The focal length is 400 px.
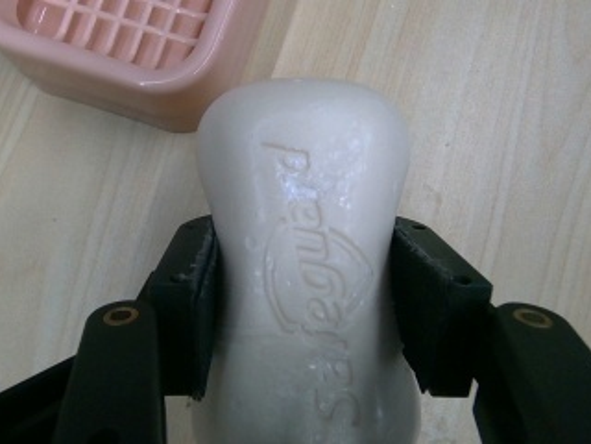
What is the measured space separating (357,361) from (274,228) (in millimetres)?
28

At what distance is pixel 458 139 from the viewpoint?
0.511 feet

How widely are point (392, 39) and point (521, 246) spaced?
0.302 feet

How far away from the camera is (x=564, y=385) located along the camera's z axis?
55 mm

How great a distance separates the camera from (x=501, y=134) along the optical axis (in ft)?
0.52

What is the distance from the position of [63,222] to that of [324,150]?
0.11 metres

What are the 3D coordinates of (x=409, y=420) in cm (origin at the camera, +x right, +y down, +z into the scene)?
(2.1, 3.8, 7.8)

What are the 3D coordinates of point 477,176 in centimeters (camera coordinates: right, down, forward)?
(6.8, -1.7, 15.5)

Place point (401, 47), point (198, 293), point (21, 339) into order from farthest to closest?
1. point (401, 47)
2. point (21, 339)
3. point (198, 293)

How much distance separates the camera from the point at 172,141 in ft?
0.48

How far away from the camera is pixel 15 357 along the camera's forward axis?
13.7 centimetres

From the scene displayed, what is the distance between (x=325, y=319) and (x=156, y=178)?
9.9 centimetres

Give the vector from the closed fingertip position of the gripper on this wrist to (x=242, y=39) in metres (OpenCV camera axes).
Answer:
(-0.019, -0.071, 0.024)

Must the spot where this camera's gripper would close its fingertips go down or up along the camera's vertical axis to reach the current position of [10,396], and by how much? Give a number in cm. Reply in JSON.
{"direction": "down", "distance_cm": 1.9}

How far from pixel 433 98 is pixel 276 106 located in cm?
10.0

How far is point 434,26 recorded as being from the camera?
0.16 meters

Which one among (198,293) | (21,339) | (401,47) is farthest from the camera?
(401,47)

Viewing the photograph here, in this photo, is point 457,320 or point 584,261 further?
point 584,261

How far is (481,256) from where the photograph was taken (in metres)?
0.15

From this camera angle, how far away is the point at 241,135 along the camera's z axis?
0.248ft

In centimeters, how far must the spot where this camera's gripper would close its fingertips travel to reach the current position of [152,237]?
6.2

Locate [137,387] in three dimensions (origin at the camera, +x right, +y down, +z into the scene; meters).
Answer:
(-0.021, 0.021, 0.050)

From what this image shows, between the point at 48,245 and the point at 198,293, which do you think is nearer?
the point at 198,293

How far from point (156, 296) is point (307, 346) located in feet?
0.09

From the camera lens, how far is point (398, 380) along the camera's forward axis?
0.08 m

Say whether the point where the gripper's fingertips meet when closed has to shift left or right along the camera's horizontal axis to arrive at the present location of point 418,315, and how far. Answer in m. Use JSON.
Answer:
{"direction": "right", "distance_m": 0.022}

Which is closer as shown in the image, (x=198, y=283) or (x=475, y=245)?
(x=198, y=283)
